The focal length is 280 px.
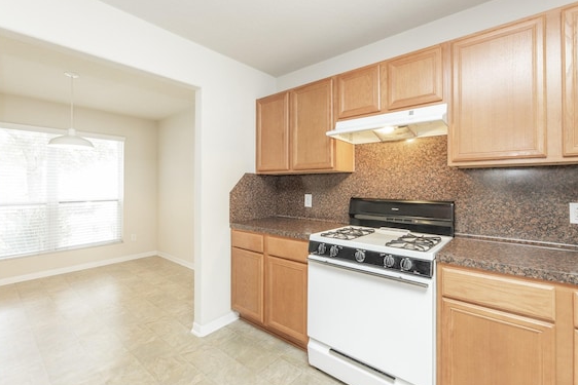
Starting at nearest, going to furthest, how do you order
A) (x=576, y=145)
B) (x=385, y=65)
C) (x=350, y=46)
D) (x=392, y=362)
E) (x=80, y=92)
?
(x=576, y=145) → (x=392, y=362) → (x=385, y=65) → (x=350, y=46) → (x=80, y=92)

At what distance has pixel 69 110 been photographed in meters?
4.03

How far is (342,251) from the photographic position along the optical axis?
1809 mm

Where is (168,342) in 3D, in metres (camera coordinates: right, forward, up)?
(-1.01, 2.34, -1.25)

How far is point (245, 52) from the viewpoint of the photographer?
2.51m

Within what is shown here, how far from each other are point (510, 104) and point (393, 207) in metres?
1.02

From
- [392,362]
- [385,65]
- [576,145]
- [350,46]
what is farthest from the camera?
[350,46]

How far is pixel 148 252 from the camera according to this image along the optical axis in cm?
504

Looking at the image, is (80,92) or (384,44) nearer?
(384,44)

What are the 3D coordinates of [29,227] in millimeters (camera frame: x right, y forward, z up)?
(-3624, 3814, -481)

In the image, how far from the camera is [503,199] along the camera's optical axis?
1824 mm

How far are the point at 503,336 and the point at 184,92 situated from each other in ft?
9.79

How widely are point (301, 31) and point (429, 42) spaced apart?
0.97m

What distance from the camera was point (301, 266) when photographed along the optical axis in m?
2.14

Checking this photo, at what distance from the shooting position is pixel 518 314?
1329 millimetres

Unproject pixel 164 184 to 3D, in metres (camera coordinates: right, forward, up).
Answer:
(-2.28, 4.99, 0.16)

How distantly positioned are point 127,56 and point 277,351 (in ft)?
8.15

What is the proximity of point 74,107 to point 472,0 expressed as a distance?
5.03 metres

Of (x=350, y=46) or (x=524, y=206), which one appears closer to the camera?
(x=524, y=206)

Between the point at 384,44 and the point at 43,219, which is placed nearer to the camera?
the point at 384,44

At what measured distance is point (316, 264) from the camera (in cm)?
197

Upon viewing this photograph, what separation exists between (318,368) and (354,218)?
1.17 metres

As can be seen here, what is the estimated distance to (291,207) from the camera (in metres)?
3.02
